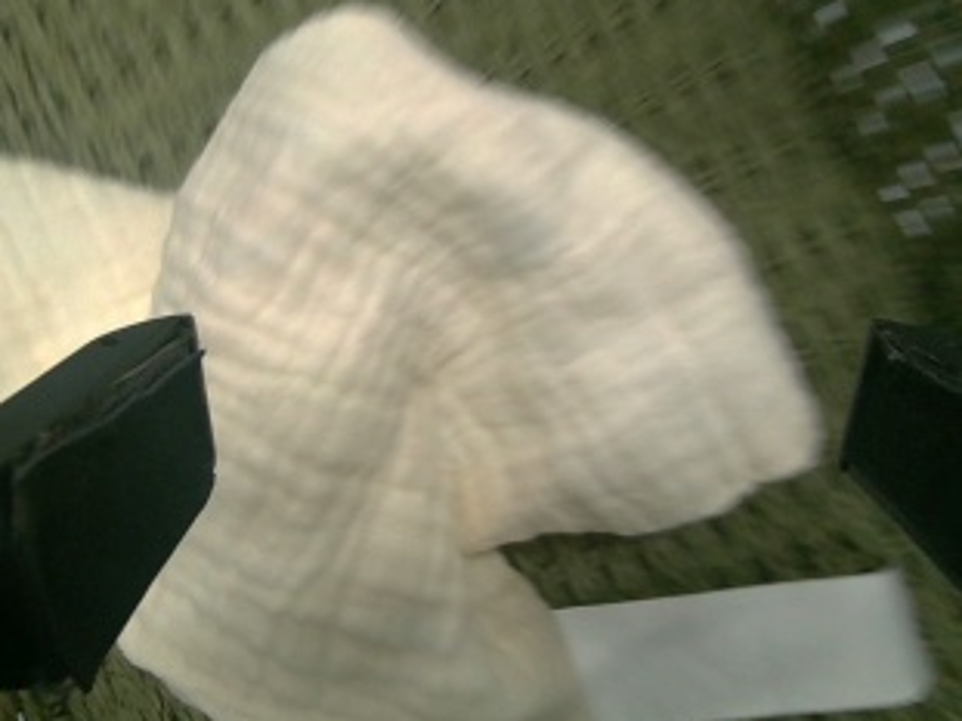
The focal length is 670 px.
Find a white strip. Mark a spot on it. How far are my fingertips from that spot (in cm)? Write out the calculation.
Where the fingertips would meet: pixel (542, 371), depth ~ 11.2 cm
White strip: pixel (784, 648), depth ~ 16.7 cm
Forward = object depth - fingertip depth = 16.7 - 11.2 = 5.5 cm
Right of the fingertips ~ 6.6 cm
Down from the fingertips ~ 7.1 cm
Distance = sqrt(forward**2 + right**2 + down**2) = sqrt(5.5**2 + 6.6**2 + 7.1**2) = 11.1 cm
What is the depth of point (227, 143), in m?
0.174
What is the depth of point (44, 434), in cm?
6.2
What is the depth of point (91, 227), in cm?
18.9
